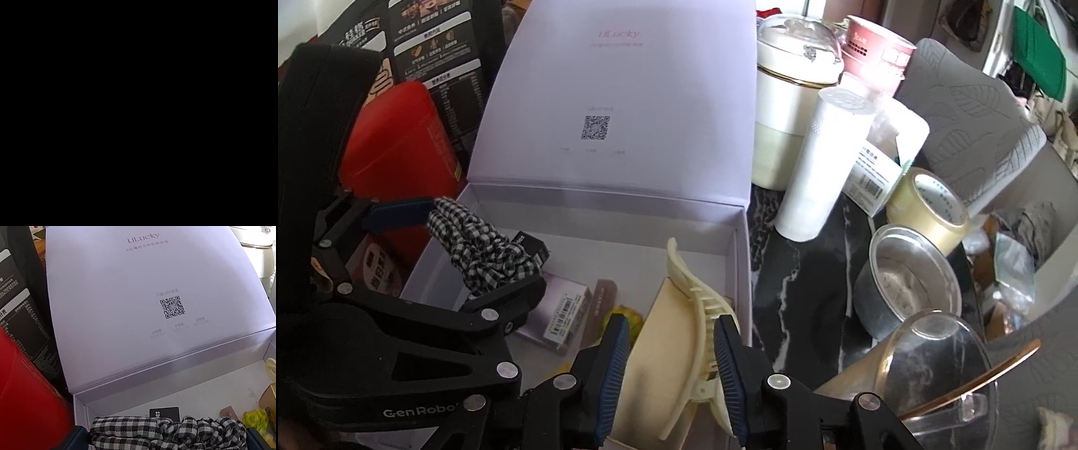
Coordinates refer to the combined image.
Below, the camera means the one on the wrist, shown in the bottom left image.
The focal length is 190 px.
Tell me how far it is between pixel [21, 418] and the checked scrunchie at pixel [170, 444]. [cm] Around 9.3 cm, point to point.
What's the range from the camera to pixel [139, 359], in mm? About 161 mm.
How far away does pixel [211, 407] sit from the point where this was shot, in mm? Its depth is about 174 mm.
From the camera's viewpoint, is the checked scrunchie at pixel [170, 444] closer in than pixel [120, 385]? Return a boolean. true
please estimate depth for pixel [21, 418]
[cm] Looks like 9.7 cm.
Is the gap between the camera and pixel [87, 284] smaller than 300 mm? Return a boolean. true
